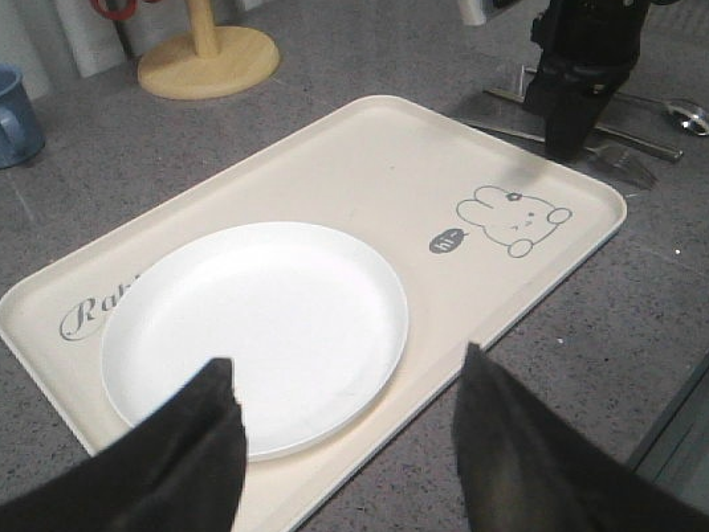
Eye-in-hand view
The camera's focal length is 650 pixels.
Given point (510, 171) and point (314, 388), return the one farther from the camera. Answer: point (510, 171)
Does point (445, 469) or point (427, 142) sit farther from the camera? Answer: point (427, 142)
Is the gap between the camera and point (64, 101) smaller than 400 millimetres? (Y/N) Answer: N
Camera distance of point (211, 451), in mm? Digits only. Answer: 95
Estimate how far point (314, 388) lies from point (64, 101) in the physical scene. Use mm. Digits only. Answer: 466
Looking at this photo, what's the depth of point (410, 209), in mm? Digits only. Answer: 485
